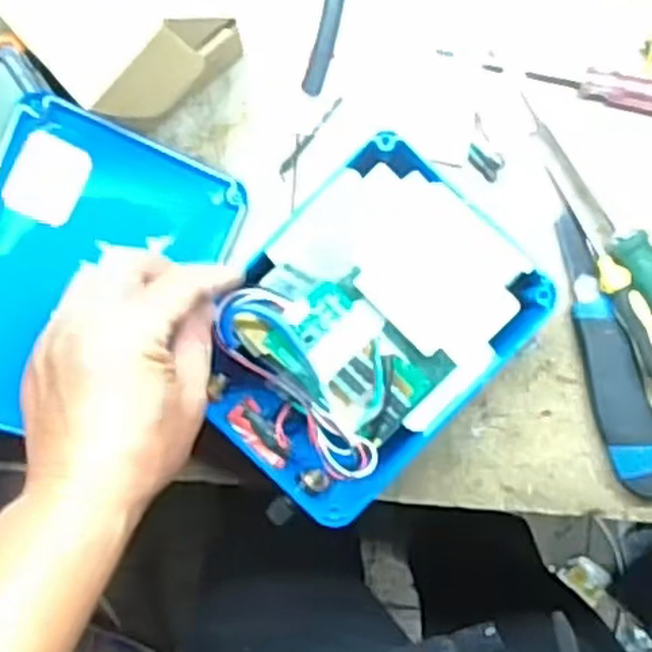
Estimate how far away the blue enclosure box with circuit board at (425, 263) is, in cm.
50.2
